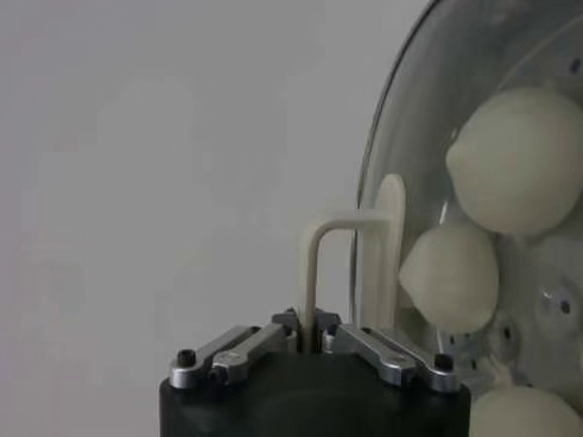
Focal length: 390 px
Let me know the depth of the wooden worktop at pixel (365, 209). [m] I can't spot any wooden worktop.
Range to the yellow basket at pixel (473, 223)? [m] I can't spot any yellow basket.
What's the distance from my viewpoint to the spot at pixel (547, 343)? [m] 0.205 metres
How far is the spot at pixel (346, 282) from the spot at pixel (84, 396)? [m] 0.351 metres
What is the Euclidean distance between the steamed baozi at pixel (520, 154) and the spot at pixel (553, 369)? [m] 0.113 metres
